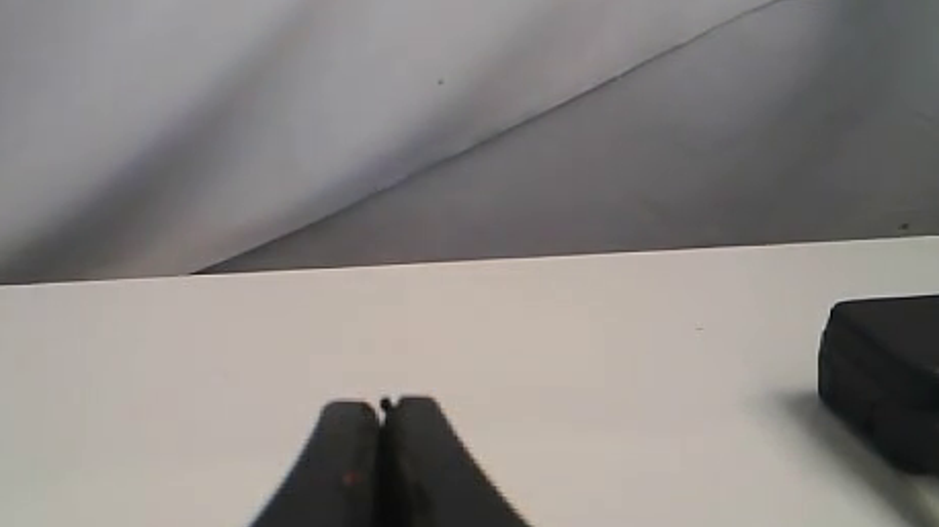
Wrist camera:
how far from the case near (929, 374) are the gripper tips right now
16.9 inches
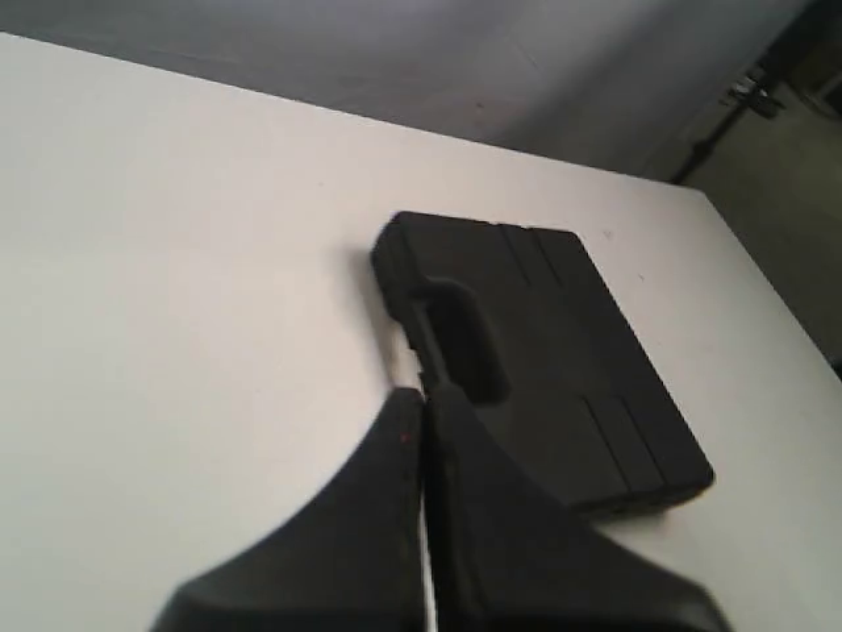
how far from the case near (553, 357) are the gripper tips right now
16.0 inches
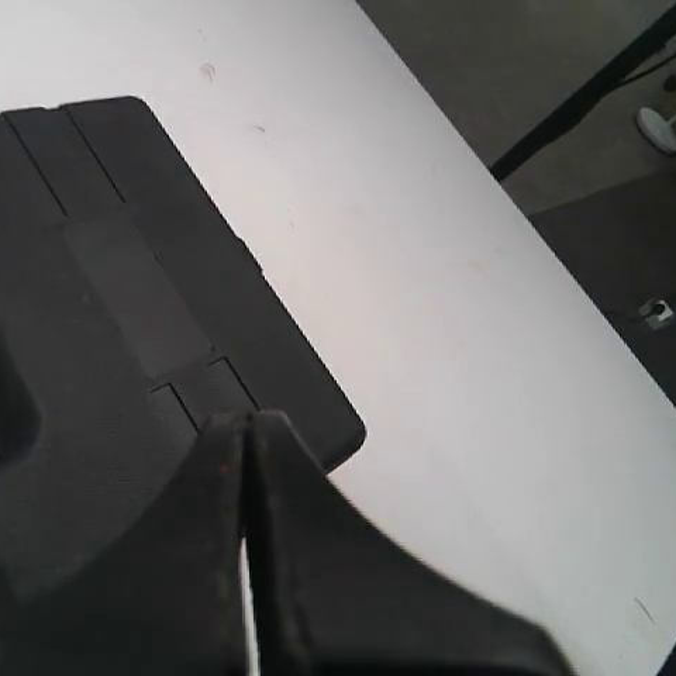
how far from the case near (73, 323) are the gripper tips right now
9.4 inches
